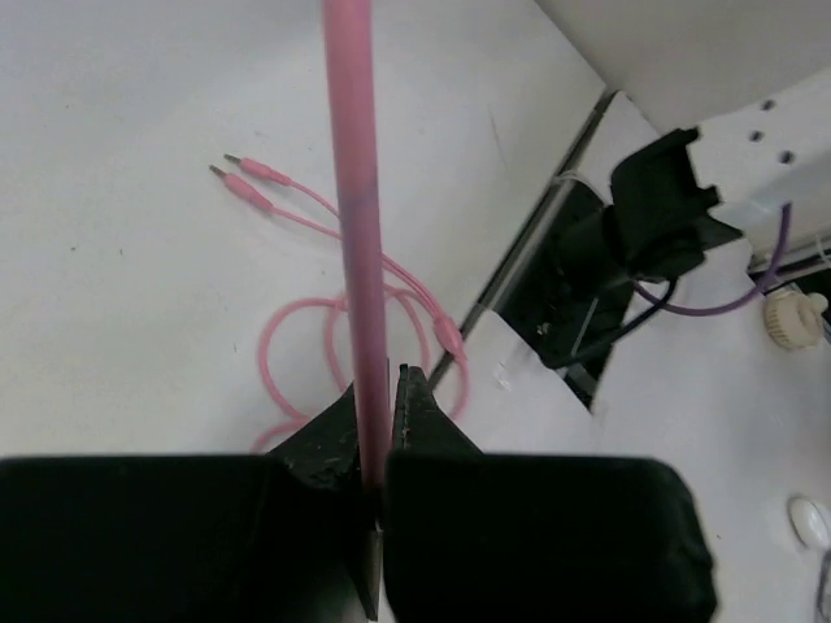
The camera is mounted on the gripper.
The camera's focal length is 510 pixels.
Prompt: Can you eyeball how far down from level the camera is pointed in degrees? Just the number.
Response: 54

